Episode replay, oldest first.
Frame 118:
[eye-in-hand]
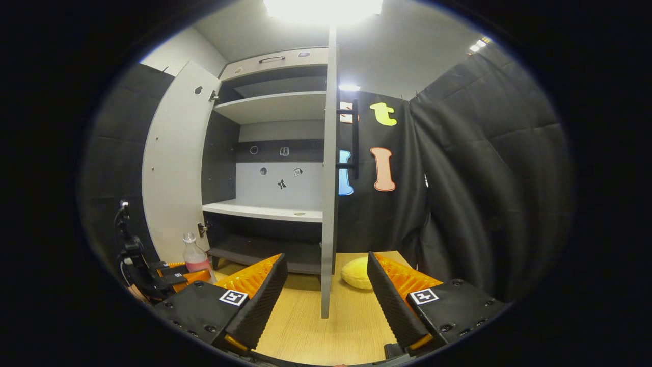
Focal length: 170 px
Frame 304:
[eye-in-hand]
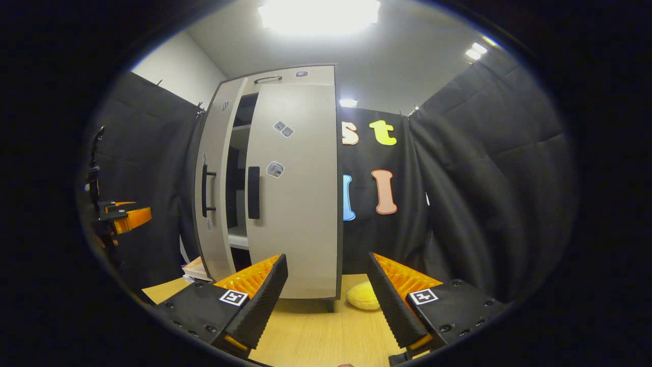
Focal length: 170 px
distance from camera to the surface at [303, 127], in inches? 14.6
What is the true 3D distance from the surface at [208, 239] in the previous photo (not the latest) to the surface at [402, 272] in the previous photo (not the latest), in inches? 30.1
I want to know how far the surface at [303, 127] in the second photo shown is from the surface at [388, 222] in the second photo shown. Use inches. 34.2
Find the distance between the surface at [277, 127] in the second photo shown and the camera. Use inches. 14.1
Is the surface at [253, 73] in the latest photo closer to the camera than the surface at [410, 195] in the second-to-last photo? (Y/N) Y.
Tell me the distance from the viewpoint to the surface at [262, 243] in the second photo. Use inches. 13.2
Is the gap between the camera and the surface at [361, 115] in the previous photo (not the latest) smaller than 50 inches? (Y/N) Y.
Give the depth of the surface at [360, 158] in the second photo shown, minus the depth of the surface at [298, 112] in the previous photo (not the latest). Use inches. 14.4
